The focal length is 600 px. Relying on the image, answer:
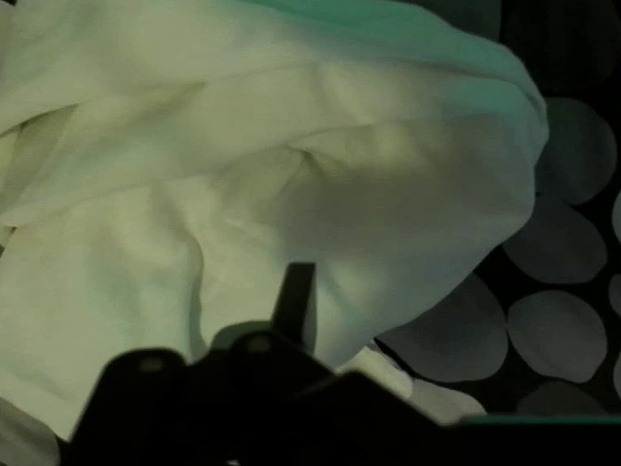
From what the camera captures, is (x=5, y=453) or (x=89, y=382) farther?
(x=5, y=453)

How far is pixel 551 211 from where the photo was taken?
0.285 meters

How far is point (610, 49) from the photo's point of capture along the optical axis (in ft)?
0.842

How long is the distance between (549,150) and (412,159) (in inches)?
3.47

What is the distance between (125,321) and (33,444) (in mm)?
274

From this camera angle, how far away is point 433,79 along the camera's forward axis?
214mm

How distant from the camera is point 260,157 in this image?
0.772 feet

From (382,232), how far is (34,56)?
0.502 feet

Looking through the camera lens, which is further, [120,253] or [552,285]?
[552,285]

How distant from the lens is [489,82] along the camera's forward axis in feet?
0.711

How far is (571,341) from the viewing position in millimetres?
307

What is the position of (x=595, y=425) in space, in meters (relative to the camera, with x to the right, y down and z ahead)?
(0.046, 0.031, 0.093)

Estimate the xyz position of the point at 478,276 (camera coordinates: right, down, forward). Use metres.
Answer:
(0.089, 0.023, 0.311)

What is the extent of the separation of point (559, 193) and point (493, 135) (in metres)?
0.082

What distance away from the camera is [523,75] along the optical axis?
0.223m

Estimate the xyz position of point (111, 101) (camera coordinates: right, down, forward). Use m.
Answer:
(-0.075, -0.050, 0.233)

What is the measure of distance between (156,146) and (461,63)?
0.116 m

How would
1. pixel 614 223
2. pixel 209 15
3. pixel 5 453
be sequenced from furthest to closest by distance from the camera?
pixel 5 453 → pixel 614 223 → pixel 209 15

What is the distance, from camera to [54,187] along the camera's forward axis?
0.229 m

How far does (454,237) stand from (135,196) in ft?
0.404

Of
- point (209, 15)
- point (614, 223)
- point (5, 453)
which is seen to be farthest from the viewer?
point (5, 453)

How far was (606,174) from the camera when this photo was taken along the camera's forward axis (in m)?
0.272

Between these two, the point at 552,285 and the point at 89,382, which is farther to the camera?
the point at 552,285
